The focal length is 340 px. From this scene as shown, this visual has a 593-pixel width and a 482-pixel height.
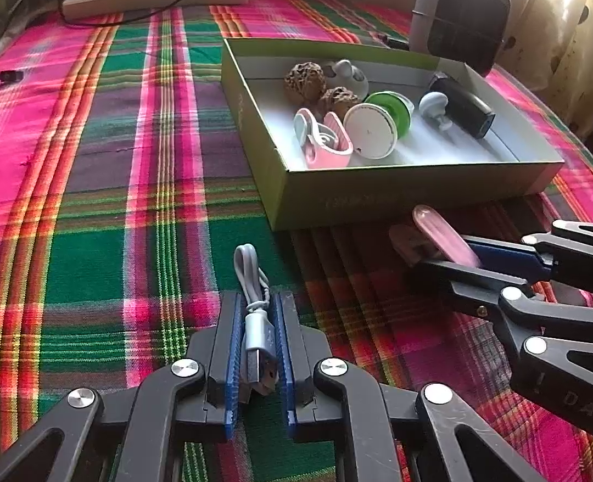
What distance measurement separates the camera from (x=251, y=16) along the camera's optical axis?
33.6cm

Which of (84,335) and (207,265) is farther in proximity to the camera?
(207,265)

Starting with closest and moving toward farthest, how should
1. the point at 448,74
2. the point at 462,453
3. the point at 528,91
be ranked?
the point at 462,453 → the point at 448,74 → the point at 528,91

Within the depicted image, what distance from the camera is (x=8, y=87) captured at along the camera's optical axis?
7.28 inches

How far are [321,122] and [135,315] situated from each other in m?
0.16

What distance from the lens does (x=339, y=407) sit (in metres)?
0.07

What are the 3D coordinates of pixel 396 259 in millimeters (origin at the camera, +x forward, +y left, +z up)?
(160, -48, -10)

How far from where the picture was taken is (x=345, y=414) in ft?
0.22

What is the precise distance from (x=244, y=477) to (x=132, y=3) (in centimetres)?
47.5

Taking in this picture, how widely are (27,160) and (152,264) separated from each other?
0.11 meters

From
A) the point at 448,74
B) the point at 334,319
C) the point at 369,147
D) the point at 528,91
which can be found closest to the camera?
the point at 334,319

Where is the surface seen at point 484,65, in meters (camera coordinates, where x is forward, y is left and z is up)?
(0.318, -0.230, 0.200)

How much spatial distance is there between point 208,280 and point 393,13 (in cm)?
60.1

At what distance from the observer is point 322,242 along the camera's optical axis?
0.516 ft

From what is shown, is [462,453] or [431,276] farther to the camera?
[431,276]

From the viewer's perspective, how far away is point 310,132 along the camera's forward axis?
17.9cm

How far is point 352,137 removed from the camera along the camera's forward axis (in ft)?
0.63

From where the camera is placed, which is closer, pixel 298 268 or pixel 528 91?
pixel 298 268

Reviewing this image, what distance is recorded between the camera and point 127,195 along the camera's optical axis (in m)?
0.15

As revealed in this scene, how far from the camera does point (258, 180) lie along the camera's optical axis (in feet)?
0.53

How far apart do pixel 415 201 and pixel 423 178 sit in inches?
0.71

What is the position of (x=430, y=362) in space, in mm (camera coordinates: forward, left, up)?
(131, -58, -52)

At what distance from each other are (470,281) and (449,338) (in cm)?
3.3
